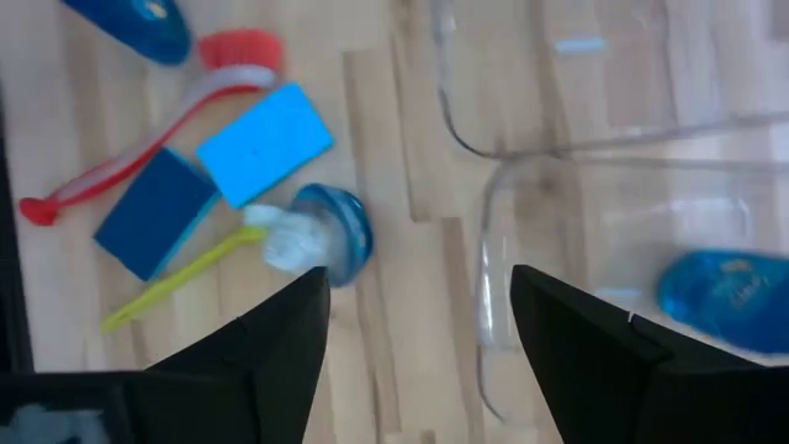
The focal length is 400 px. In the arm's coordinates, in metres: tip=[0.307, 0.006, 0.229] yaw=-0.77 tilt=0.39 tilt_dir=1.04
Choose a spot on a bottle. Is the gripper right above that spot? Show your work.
Bottle: at (723, 286)
Going straight down, the gripper lands at: (432, 248)
Gap right in the picture ≈ 0.203 m
Gap up in the picture ≈ -0.023 m
Picture right, in the arm's axes = (cos(yaw), sin(yaw)) = (cos(-0.77), sin(-0.77)) = (0.718, -0.696)
Picture up, in the arm's axes = (-sin(yaw), cos(yaw)) = (0.696, 0.718)
Move = gap right × picture right + gap up × picture up = 0.203 × (0.718, -0.696) + (-0.023) × (0.696, 0.718) = (0.130, -0.158) m
New position = tip + move = (0.307, 0.006) + (0.130, -0.158) = (0.437, -0.152) m
Distance to move = √(0.130² + (-0.158)²) = 0.205 m
Lined up (within 0.02 m)? 0.205 ≥ 0.02, so no
